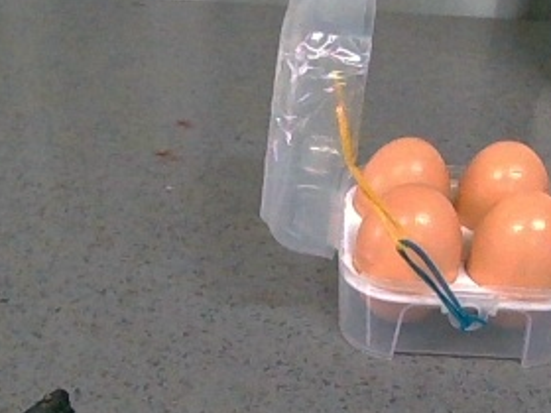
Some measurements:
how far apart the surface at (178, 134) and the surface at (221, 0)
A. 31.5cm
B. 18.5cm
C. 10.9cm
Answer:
A
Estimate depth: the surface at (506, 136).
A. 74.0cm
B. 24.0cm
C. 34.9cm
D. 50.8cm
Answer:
D
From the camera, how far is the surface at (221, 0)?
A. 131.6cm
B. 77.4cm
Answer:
B
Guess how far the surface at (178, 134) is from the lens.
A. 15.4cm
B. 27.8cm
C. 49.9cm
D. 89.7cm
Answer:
C
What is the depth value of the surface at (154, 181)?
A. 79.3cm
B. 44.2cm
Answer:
B
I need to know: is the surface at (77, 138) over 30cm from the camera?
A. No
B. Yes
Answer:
B
